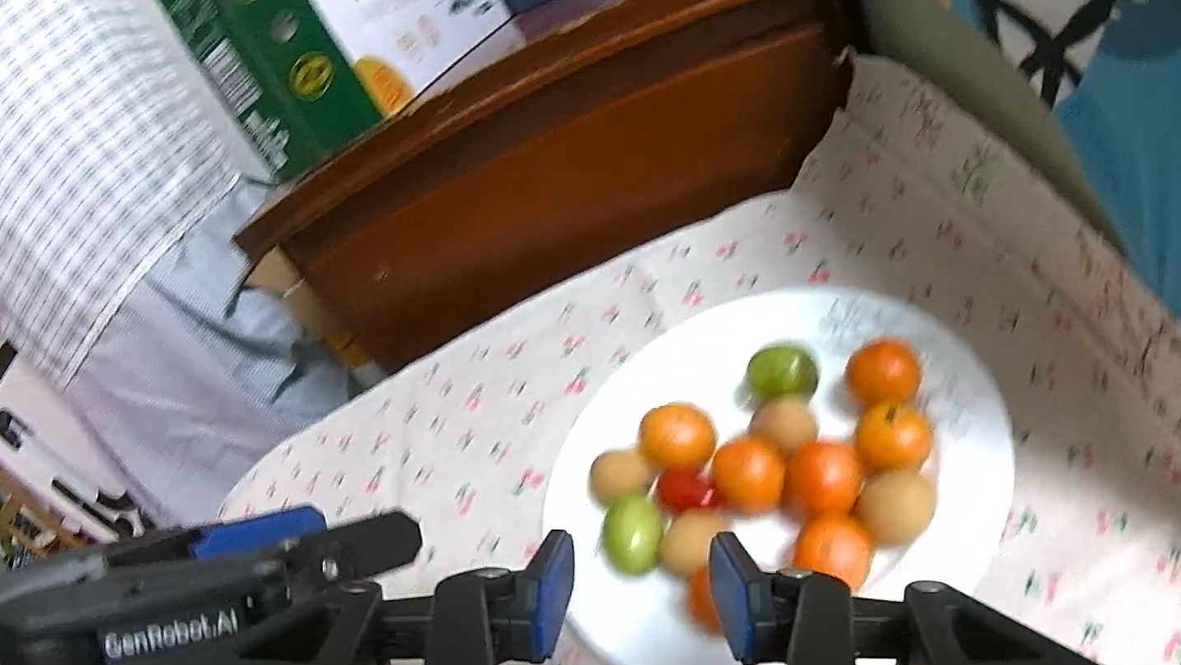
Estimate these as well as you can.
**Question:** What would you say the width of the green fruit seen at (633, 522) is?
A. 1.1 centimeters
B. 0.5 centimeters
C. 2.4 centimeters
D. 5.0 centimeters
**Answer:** C

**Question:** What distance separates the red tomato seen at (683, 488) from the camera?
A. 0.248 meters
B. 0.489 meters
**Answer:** A

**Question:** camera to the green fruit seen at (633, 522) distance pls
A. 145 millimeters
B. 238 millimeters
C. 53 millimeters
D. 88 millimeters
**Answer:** B

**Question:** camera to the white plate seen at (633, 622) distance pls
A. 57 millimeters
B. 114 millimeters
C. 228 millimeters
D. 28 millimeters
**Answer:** C

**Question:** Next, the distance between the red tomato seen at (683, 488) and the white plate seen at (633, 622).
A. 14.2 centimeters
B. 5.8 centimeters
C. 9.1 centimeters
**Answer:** B

